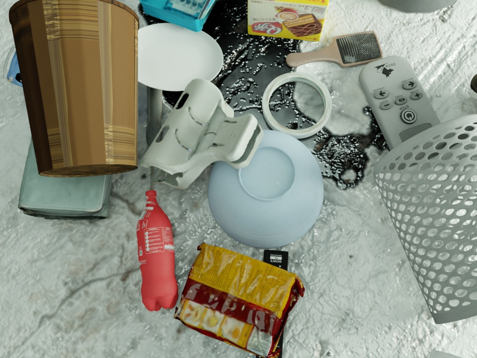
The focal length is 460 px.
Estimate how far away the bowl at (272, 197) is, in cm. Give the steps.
Edges: (265, 130), (265, 249)
Actual size parallel to the image plane ≈ 14.3 cm
Size in the image = 249 − 130 = 119 px
Depth = focal length × actual size ÷ size in the image = 460 × 14.3 ÷ 119 = 55.3 cm
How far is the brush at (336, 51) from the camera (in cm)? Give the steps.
Edges: (286, 62), (379, 44)
Actual size parallel to the image plane ≈ 13.2 cm
Size in the image = √((379 − 286)² + (62 − 44)²) = 95 px
Depth = focal length × actual size ÷ size in the image = 460 × 13.2 ÷ 95 = 63.9 cm
